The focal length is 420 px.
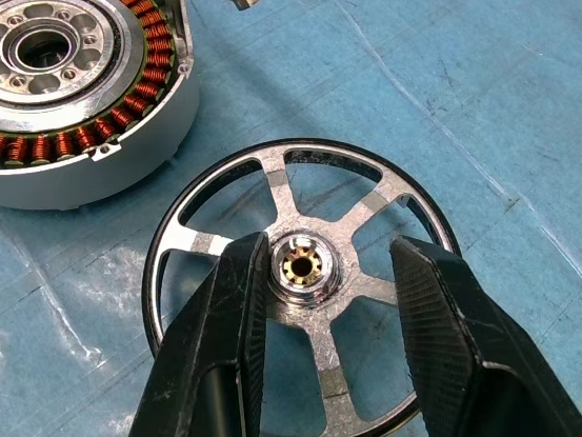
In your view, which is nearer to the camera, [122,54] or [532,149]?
[122,54]

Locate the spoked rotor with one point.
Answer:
(299, 284)

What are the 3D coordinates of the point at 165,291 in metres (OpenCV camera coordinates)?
(-0.038, 0.022, 0.124)

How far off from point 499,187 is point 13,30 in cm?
16.9

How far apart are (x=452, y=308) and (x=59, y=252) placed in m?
0.11

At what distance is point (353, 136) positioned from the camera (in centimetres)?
15.1

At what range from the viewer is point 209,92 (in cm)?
15.2

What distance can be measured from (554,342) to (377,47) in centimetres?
12.5

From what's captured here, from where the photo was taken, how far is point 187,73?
11.9cm

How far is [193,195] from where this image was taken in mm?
106

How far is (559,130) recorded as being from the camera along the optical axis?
0.532 ft

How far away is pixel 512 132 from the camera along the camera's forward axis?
159 millimetres

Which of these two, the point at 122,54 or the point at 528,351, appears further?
the point at 122,54

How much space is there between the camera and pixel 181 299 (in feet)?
0.41

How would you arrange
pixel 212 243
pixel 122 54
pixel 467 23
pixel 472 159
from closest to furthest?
pixel 212 243 → pixel 122 54 → pixel 472 159 → pixel 467 23

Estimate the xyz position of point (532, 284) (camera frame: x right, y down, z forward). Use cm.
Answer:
(7.8, 2.1, 13.6)

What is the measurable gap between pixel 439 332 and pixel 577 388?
86mm

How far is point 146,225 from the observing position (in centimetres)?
13.0
